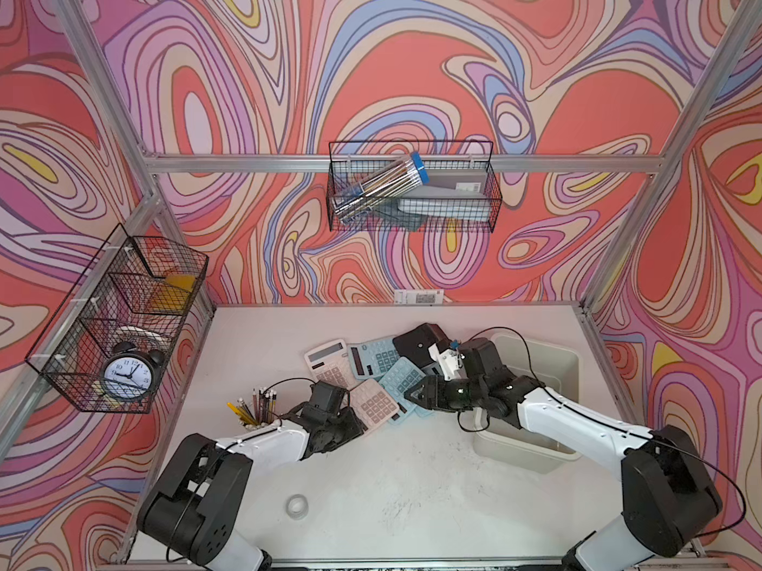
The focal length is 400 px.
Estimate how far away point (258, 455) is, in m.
0.528
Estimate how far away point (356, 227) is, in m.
1.069
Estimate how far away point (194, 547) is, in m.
0.436
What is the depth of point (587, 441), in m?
0.525
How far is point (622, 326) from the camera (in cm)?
109.9
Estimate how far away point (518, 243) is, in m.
1.113
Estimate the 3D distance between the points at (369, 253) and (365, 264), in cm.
3.9
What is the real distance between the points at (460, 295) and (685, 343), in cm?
58.3
